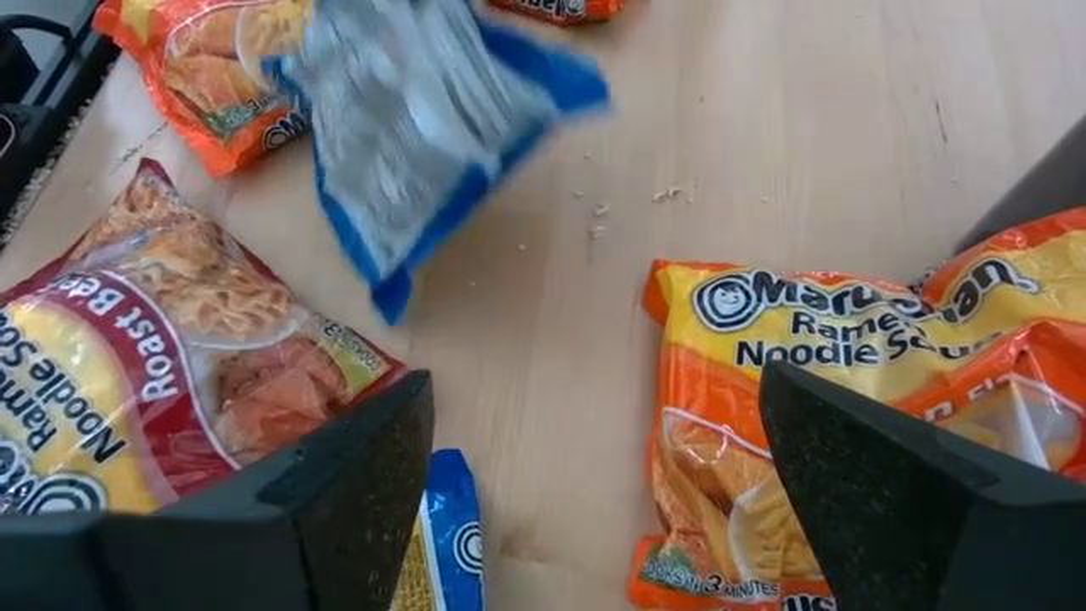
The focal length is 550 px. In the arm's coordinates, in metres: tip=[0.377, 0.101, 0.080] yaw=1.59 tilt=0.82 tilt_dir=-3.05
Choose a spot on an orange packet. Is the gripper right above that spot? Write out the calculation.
Orange packet: pixel (722, 381)
Going straight down, the gripper lands at: (591, 472)
Offset right in the image ≈ 0.039 m
Offset up in the image ≈ 0.021 m
Image right, in the arm's axes = (cos(yaw), sin(yaw)) = (cos(1.59), sin(1.59)) = (-0.019, 1.000)
Image up, in the arm's axes = (-sin(yaw), cos(yaw)) = (-1.000, -0.019)
Move = offset right · image right + offset up · image up = 0.039 · (-0.019, 1.000) + 0.021 · (-1.000, -0.019) = (-0.022, 0.039) m
Goal = tip + move = (0.377, 0.101) + (-0.022, 0.039) = (0.355, 0.140) m
Length of the move = √((-0.022)² + 0.039²) = 0.045 m
Lined up (within 0.02 m)? 0.045 ≥ 0.02, so no
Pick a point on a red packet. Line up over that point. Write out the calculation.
Red packet: pixel (155, 358)
Going straight down, the gripper lands at: (591, 472)
Offset right in the image ≈ -0.134 m
Offset up in the image ≈ 0.027 m
Image right, in the arm's axes = (cos(yaw), sin(yaw)) = (cos(1.59), sin(1.59)) = (-0.019, 1.000)
Image up, in the arm's axes = (-sin(yaw), cos(yaw)) = (-1.000, -0.019)
Move = offset right · image right + offset up · image up = -0.134 · (-0.019, 1.000) + 0.027 · (-1.000, -0.019) = (-0.024, -0.135) m
Goal = tip + move = (0.377, 0.101) + (-0.024, -0.135) = (0.353, -0.034) m
Length of the move = √((-0.024)² + (-0.135)²) = 0.137 m
Lined up before the move (within 0.02 m)? 0.137 ≥ 0.02, so no
